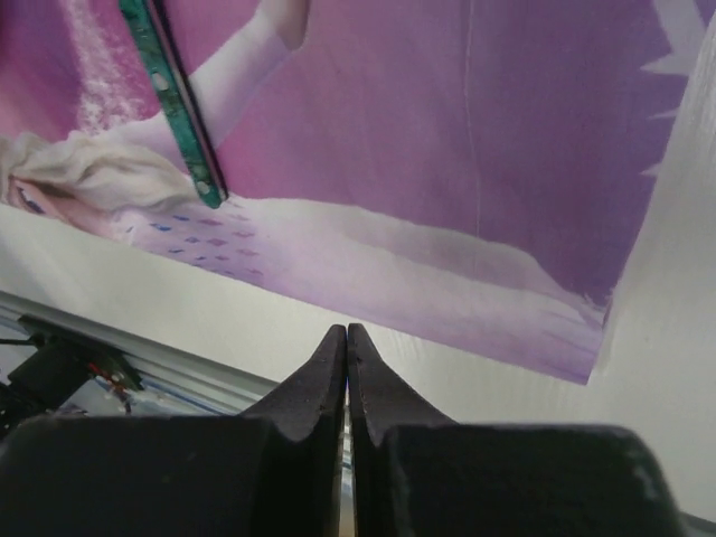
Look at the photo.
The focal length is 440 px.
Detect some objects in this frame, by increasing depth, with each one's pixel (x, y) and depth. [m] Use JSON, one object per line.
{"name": "purple cloth", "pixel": [542, 129], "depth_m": 0.111}
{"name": "green strip", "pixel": [149, 45], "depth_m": 0.150}

